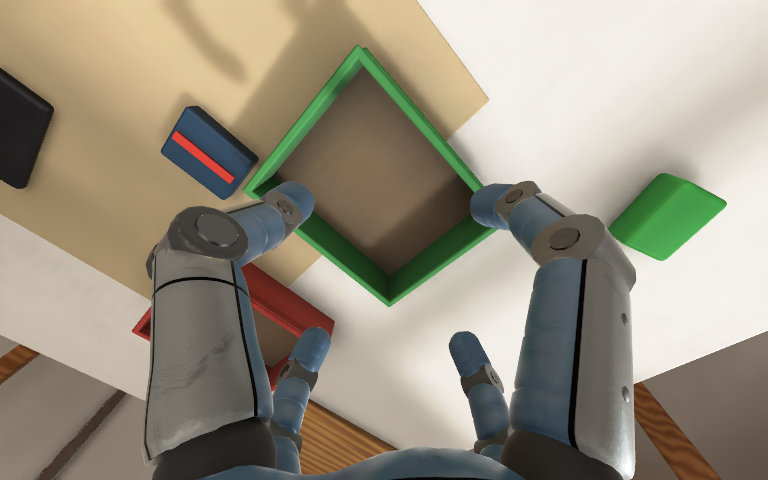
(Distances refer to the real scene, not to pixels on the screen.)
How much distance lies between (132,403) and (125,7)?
1.421m

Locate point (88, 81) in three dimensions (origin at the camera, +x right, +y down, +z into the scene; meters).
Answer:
(-0.229, -0.123, 0.217)

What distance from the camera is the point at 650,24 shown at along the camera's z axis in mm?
190

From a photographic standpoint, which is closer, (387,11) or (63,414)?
(387,11)

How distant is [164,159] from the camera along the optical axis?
0.804 ft

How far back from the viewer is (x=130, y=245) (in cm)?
29.1

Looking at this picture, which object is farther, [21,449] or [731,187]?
[21,449]

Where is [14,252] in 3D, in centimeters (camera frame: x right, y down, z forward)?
(-39.9, 1.3, 30.3)

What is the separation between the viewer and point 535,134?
0.226 metres

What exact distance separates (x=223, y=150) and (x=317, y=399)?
362 millimetres

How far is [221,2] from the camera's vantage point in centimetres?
19.1

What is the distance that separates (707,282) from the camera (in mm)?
289

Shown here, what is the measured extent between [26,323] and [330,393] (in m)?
0.398

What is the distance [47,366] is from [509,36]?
1.595 meters

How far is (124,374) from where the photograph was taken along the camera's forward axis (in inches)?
15.82

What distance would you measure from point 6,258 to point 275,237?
446 mm

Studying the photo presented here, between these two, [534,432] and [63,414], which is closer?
[534,432]

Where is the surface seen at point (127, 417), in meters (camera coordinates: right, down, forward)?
(-0.954, 0.660, 1.044)

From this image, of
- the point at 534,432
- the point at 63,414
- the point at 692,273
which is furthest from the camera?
the point at 63,414

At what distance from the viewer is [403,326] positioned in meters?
0.335

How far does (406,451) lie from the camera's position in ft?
0.108

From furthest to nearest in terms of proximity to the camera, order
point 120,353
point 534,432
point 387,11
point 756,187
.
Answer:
point 120,353 → point 756,187 → point 387,11 → point 534,432

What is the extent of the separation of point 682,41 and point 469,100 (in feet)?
0.477
